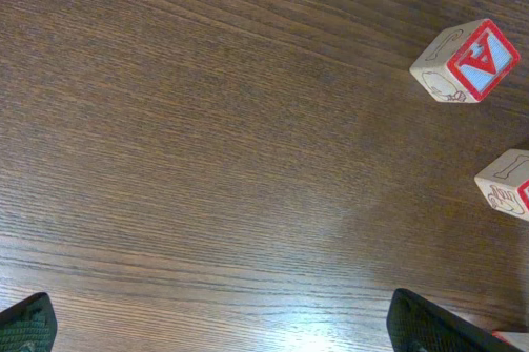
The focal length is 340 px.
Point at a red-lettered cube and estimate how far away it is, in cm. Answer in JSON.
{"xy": [469, 58], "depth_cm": 17.1}
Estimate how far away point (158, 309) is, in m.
0.225
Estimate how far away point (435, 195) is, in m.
0.223
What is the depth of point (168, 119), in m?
0.195
